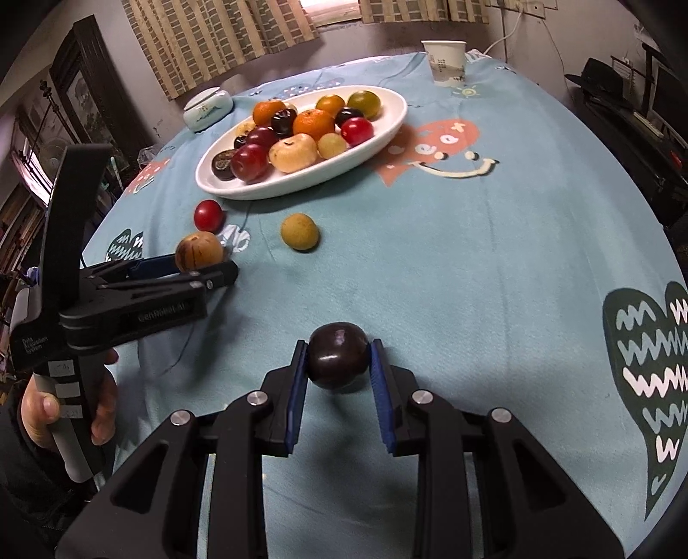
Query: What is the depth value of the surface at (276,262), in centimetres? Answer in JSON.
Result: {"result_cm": 19.1}
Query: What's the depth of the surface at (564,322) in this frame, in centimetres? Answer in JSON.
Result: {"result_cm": 10.6}
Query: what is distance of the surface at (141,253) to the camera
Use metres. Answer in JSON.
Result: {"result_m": 0.266}
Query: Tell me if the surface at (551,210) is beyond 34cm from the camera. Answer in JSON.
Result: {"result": false}
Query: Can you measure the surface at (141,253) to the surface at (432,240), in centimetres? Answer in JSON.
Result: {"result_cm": 32.9}
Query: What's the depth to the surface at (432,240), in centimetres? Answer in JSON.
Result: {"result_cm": 16.2}
